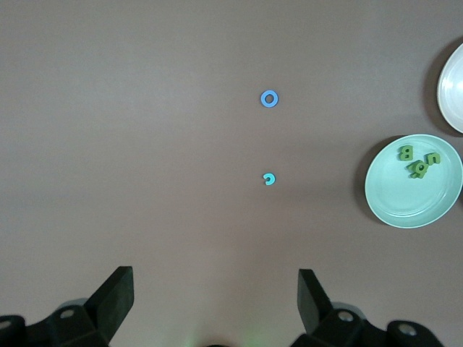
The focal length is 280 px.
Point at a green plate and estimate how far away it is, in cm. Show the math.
Location: (405, 206)
Endpoints: (413, 134), (413, 228)
Size in pixels = 228 - 134 = 94 px
True size ≈ 19.7 cm
Depth = focal length * true size / size in pixels = 280 * 19.7 / 94 = 58.7 cm
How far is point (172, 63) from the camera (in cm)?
54.5
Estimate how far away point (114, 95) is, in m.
0.559
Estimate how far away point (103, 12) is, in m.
0.526
